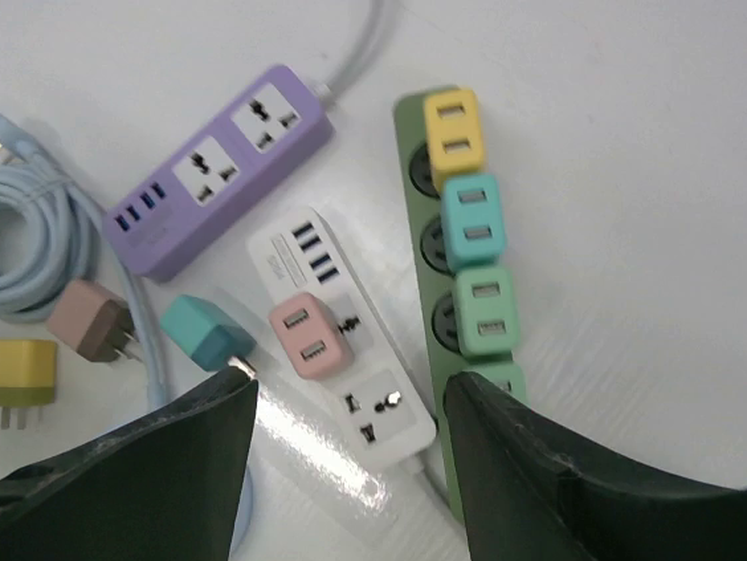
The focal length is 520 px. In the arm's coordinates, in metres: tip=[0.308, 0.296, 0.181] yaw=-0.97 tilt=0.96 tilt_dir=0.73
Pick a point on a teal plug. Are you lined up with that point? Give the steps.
Teal plug: at (195, 324)
Spot straight below the gripper: (397, 367)
Gap right in the image ≈ -0.117 m
Gap up in the image ≈ 0.024 m
Image right, in the arm's axes = (cos(yaw), sin(yaw)) = (cos(-0.97), sin(-0.97)) = (0.565, -0.825)
Image up, in the arm's axes = (-sin(yaw), cos(yaw)) = (0.825, 0.565)
Move = gap right × image right + gap up × image up = -0.117 × (0.565, -0.825) + 0.024 × (0.825, 0.565) = (-0.046, 0.110) m
New position = tip + move = (0.308, 0.296) + (-0.046, 0.110) = (0.262, 0.406) m
Distance to move = √((-0.046)² + 0.110²) = 0.119 m
Lined up (within 0.02 m)? 0.119 ≥ 0.02, so no
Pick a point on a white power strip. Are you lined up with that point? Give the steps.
White power strip: at (378, 407)
Spot straight below the gripper: (397, 367)
Gap right in the image ≈ -0.011 m
Gap up in the image ≈ -0.021 m
Image right, in the arm's axes = (cos(yaw), sin(yaw)) = (cos(-0.97), sin(-0.97)) = (0.565, -0.825)
Image up, in the arm's axes = (-sin(yaw), cos(yaw)) = (0.825, 0.565)
Move = gap right × image right + gap up × image up = -0.011 × (0.565, -0.825) + (-0.021) × (0.825, 0.565) = (-0.024, -0.003) m
New position = tip + move = (0.308, 0.296) + (-0.024, -0.003) = (0.284, 0.293) m
Distance to move = √((-0.024)² + (-0.003)²) = 0.024 m
Lined up (within 0.02 m)? 0.024 ≥ 0.02, so no
